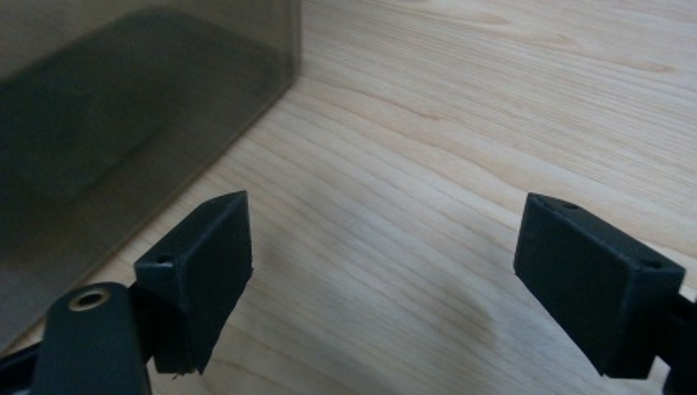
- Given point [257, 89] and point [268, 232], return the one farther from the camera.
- Point [257, 89].
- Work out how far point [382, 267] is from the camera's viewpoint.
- 120 mm.
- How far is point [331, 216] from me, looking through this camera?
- 132 mm.
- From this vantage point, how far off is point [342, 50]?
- 189 mm.
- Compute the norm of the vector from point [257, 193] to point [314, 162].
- 26 mm.
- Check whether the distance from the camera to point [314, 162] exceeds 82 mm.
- Yes.
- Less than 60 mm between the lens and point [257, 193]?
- No.
